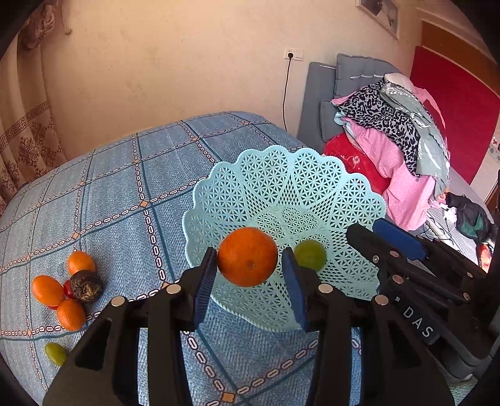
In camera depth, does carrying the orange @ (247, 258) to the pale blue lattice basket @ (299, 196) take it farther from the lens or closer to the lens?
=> farther
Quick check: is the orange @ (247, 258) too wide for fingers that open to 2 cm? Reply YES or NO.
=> YES
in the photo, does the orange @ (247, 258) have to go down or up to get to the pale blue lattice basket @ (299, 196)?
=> up
